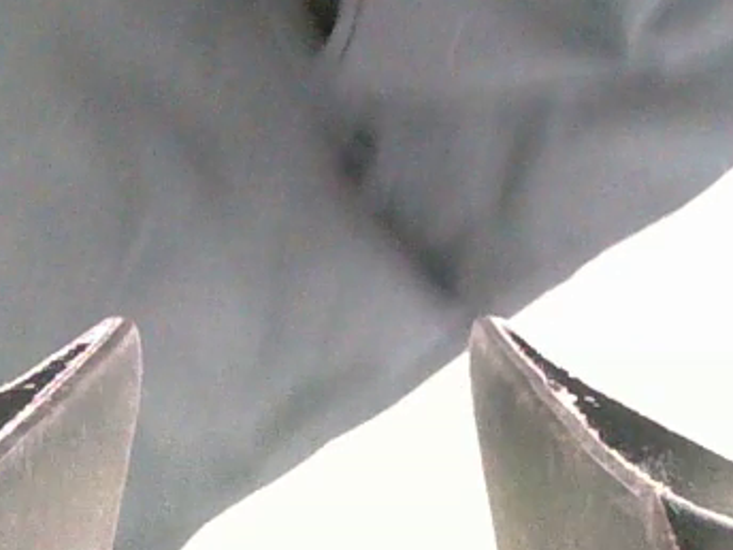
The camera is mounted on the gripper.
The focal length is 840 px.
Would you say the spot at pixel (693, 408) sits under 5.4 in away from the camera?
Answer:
no
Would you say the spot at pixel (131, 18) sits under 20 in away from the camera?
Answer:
yes
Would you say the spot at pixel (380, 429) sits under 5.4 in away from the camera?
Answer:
no
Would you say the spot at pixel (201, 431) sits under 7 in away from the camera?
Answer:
no
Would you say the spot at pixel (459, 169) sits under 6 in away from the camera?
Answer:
no
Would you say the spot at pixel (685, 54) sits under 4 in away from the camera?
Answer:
no
